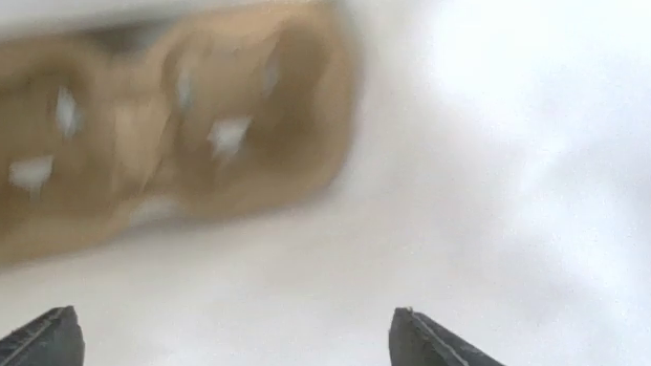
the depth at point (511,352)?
Point (511,352) sits about 50.4 centimetres away.
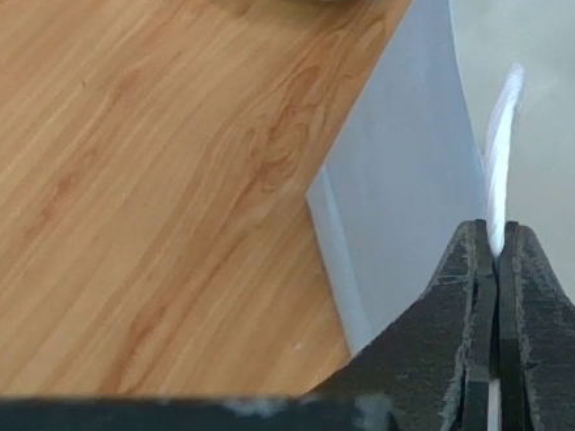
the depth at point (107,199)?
Point (107,199) sits about 47.7 centimetres away.
